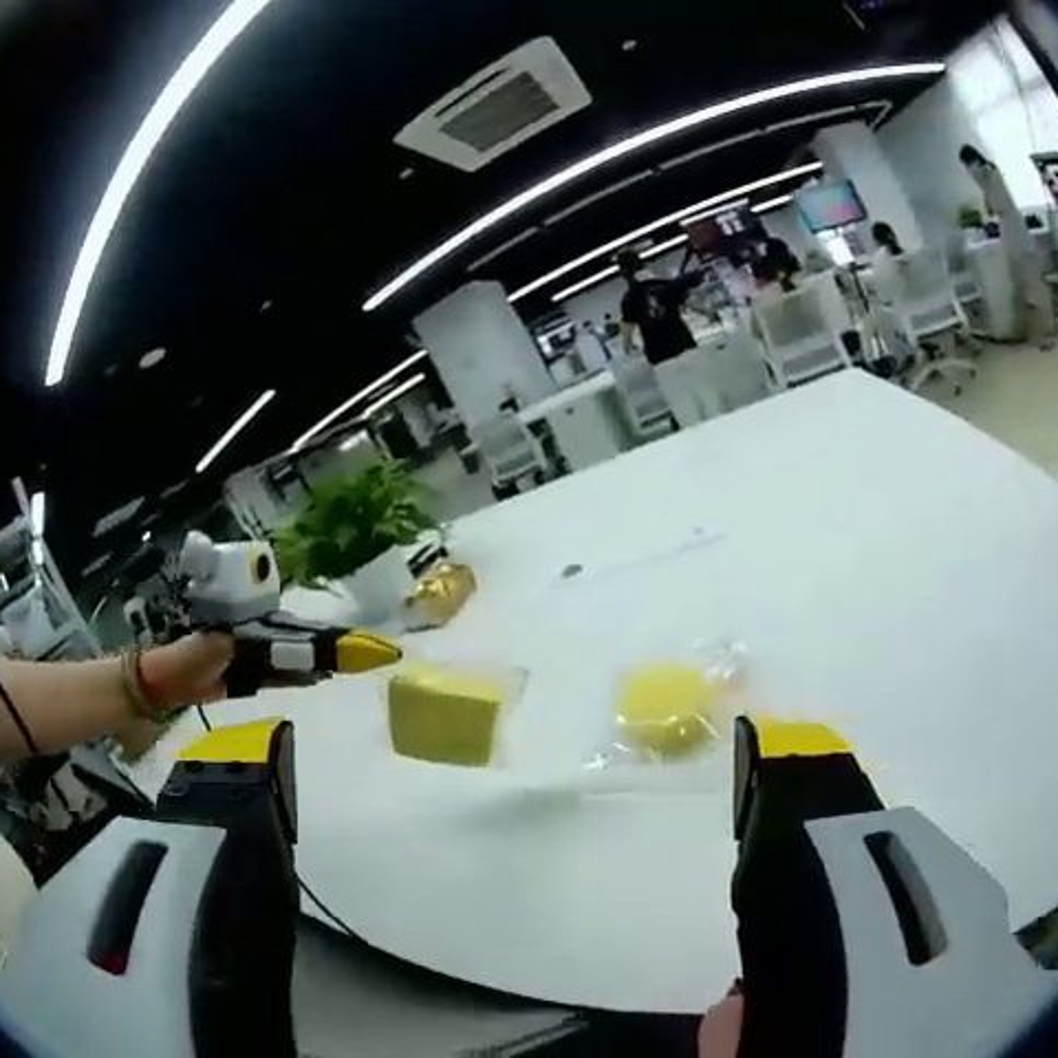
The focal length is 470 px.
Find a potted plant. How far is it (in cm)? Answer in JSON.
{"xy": [355, 527], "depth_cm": 92.1}
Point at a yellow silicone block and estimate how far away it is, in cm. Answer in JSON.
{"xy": [444, 715], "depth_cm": 32.9}
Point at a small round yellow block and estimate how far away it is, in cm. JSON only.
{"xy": [664, 699], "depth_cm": 34.9}
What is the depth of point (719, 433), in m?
1.009
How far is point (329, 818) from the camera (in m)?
0.437
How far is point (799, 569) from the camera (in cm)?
44.6
